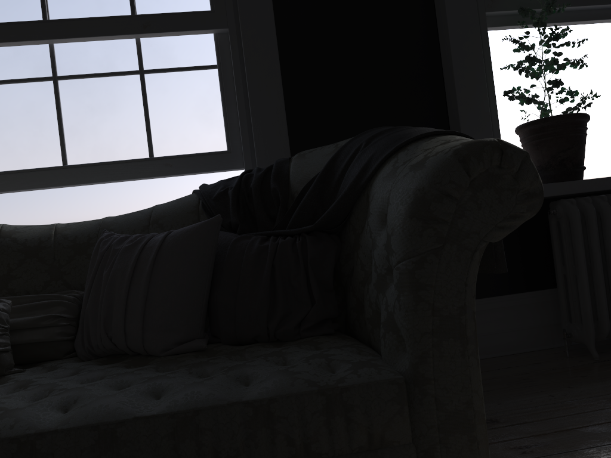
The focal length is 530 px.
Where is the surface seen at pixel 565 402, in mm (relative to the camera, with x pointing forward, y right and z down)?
(2107, 1037, 648)

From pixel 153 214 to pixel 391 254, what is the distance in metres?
1.20

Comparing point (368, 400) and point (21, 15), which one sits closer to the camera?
point (368, 400)

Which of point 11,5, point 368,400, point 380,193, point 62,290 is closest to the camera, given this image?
point 368,400

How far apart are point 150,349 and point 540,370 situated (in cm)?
190

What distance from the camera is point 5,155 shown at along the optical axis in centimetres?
264

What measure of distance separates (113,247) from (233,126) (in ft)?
3.77

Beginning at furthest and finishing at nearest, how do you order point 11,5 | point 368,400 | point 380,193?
point 11,5 > point 380,193 > point 368,400

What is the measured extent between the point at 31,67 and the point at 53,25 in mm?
238

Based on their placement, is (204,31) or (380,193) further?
(204,31)

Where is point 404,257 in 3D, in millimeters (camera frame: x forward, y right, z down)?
(1252, 234, 42)

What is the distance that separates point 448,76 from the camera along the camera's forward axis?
292 centimetres

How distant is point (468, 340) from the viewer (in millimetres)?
1210

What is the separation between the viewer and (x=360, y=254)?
1640 millimetres

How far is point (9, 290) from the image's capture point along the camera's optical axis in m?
1.98

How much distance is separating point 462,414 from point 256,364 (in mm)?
512

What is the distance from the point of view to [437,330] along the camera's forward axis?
1.21 m

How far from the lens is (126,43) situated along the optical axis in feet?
8.97

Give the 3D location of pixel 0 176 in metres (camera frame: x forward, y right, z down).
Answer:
(2.61, -1.50, -0.31)

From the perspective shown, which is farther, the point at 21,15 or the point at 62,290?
the point at 21,15

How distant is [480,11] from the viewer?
2909 mm

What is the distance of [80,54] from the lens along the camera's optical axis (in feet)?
8.87

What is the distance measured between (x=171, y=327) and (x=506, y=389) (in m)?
1.53
